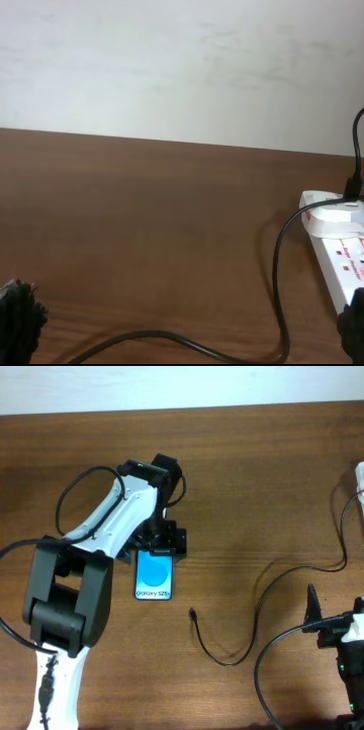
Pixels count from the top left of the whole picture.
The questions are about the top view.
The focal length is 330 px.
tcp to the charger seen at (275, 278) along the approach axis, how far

18.9 cm.

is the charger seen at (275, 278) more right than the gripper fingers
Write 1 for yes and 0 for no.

1

